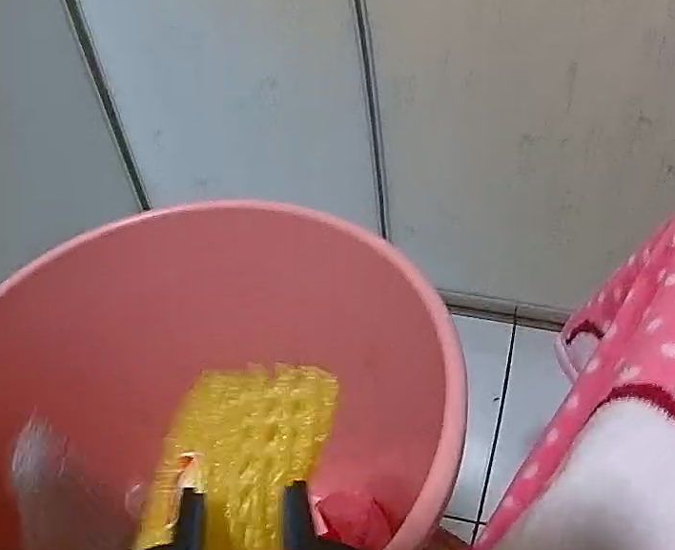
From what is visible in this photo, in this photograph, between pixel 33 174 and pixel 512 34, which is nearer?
pixel 512 34

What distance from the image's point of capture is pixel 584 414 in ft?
0.78

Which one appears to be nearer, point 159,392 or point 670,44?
point 159,392

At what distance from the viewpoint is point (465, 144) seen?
2.207 feet

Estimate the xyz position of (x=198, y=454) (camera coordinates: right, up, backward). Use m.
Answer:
(-0.031, -0.041, -0.126)

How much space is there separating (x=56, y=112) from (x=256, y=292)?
560 mm

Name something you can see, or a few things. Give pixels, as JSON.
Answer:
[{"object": "yellow foam net sleeve", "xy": [253, 448]}]

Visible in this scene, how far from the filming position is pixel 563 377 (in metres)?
0.76

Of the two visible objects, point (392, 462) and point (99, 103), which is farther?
point (99, 103)

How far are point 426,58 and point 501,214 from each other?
21.5 centimetres

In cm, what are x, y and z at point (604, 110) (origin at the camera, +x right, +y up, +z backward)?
(29.7, 18.5, -58.2)

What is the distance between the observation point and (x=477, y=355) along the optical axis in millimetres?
808

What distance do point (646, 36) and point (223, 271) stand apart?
19.96 inches

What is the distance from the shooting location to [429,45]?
0.61 m

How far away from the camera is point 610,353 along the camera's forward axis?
24.4 centimetres

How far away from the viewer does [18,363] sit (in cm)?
25.1

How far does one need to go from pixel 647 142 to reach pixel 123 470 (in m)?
0.61

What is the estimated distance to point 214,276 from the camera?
0.949 ft
